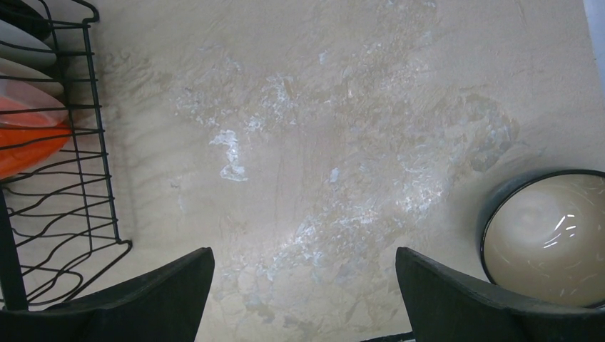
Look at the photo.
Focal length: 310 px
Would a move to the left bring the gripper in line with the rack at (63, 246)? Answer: Yes
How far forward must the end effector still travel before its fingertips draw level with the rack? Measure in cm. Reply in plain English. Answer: The forward distance from the fingertips along the approach axis to the rack is 16.7 cm.
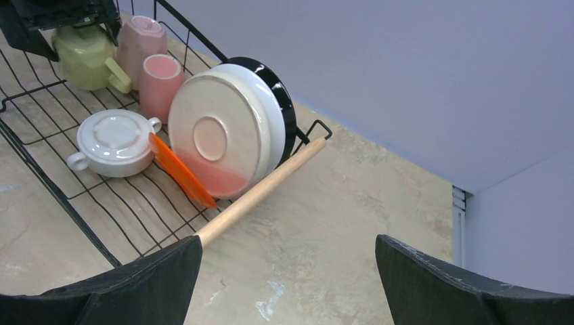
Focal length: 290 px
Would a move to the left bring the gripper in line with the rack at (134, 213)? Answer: Yes
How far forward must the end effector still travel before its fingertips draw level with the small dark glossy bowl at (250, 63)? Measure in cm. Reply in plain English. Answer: The forward distance from the fingertips along the approach axis to the small dark glossy bowl is 35.9 cm.
